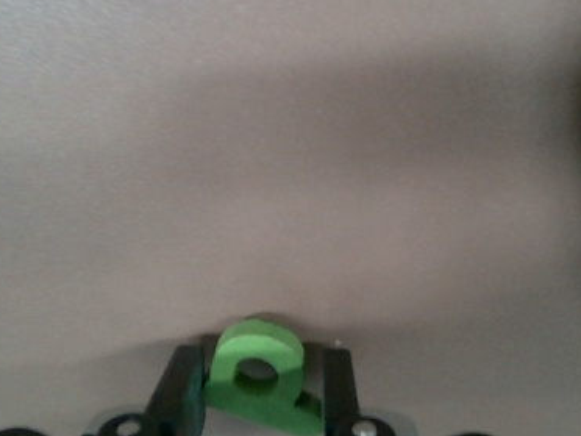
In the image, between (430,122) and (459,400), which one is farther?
(459,400)

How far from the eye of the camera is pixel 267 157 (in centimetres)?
15.1

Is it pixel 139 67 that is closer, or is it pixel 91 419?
pixel 139 67

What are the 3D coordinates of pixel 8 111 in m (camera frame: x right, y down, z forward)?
(-0.070, -0.027, 0.150)

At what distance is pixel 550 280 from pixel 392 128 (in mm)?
58

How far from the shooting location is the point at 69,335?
16.8cm

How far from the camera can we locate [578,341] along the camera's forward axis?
0.162 metres

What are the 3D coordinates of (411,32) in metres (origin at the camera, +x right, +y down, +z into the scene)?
(0.029, -0.044, 0.140)

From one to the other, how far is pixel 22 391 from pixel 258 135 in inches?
3.90

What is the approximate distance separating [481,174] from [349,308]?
4.9cm

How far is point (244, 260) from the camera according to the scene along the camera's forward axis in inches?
6.28

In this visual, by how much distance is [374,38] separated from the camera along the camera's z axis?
0.462 feet

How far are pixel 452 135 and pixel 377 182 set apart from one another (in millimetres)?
22

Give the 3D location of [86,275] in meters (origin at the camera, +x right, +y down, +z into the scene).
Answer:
(-0.054, 0.015, 0.163)

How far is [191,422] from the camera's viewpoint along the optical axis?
0.149m

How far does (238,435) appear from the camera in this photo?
0.577 feet

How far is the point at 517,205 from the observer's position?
0.497 feet

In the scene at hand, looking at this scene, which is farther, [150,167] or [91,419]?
[91,419]

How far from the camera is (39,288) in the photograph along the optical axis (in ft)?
0.539

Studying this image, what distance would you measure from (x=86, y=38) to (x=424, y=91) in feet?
0.271

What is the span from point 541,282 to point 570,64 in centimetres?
5.6
